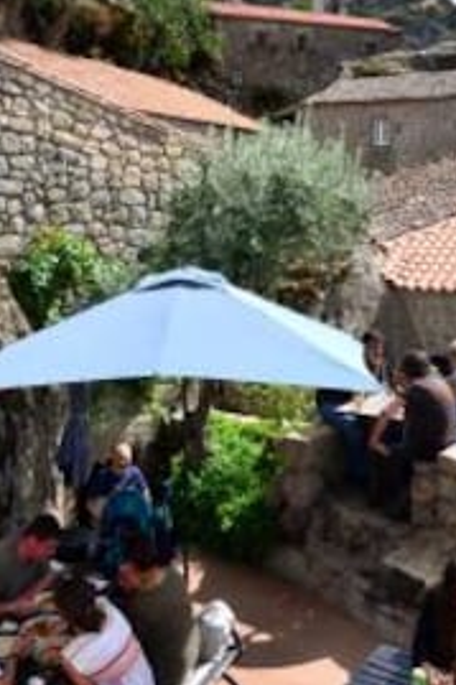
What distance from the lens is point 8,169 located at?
36.2 ft

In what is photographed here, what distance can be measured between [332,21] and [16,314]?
37.2 meters

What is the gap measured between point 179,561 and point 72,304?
14.8ft

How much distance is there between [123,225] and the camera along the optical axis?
12325mm

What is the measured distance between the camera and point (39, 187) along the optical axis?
37.3 feet

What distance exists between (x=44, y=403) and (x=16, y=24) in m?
21.3

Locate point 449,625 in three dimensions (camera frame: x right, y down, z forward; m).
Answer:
(1.24, 1.55, 5.05)

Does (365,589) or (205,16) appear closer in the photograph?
(365,589)

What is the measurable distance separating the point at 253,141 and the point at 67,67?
11834 millimetres

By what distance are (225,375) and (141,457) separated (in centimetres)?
425

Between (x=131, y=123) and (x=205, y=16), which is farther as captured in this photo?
(x=205, y=16)

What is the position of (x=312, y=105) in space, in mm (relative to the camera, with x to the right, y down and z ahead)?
(3307, -9382, 33562)

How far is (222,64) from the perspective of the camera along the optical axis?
118 ft

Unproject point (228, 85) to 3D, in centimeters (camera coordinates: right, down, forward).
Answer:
(-3, -1115, 3685)

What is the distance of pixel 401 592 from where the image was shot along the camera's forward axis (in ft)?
23.1

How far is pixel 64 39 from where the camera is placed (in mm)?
27205

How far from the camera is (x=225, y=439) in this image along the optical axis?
9042 mm

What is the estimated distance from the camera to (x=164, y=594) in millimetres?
5321

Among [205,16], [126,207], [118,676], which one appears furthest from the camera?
[205,16]

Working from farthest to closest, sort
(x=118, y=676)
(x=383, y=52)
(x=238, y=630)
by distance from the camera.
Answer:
(x=383, y=52), (x=238, y=630), (x=118, y=676)

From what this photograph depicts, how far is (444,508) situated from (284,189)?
5.76 m

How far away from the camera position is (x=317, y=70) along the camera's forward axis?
4049 cm
